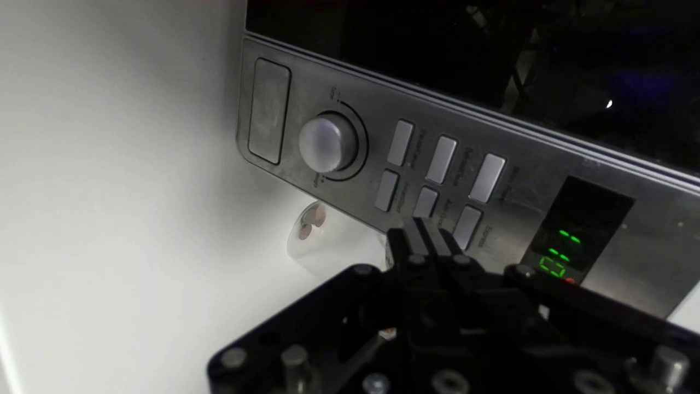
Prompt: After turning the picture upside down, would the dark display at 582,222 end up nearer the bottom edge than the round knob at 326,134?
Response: No

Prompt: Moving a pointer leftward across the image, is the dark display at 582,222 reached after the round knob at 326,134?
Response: No

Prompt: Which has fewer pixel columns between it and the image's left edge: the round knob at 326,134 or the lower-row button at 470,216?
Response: The round knob

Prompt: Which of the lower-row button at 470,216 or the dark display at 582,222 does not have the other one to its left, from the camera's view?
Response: The lower-row button

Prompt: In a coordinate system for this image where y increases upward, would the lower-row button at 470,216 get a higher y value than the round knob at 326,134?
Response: No

